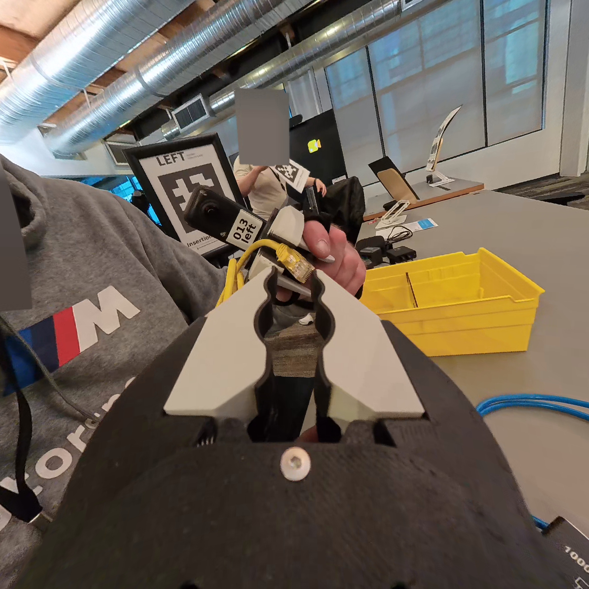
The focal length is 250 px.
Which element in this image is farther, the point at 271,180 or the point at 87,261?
the point at 271,180

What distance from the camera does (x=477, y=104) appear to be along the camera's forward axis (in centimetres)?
389.2

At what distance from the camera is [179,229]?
66.9 cm

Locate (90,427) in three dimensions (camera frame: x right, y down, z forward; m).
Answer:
(-0.204, 0.133, 0.248)

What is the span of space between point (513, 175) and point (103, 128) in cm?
648.4

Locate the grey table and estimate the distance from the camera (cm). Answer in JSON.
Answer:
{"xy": [510, 236], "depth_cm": 77.5}

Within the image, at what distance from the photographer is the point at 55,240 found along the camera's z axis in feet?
0.942

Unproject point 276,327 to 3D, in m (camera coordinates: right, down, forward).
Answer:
(-0.029, 0.053, 0.400)

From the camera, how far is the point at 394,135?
171.65 inches

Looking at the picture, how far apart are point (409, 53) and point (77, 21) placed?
13.987ft

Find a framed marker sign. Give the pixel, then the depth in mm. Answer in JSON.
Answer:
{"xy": [178, 188], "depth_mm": 655}

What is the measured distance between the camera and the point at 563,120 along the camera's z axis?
3.670 meters

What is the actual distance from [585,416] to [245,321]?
386mm

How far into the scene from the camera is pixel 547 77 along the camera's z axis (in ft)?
11.611

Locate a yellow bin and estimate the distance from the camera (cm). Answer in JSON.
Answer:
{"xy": [446, 306], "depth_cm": 35.4}

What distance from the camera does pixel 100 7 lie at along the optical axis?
7.024ft

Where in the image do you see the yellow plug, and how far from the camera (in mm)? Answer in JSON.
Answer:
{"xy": [294, 261], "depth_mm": 151}

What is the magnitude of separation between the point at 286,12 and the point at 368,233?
2872 millimetres

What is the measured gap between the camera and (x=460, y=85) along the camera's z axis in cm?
384.7

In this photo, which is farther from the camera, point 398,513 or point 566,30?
point 566,30

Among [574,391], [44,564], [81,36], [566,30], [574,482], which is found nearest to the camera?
[44,564]
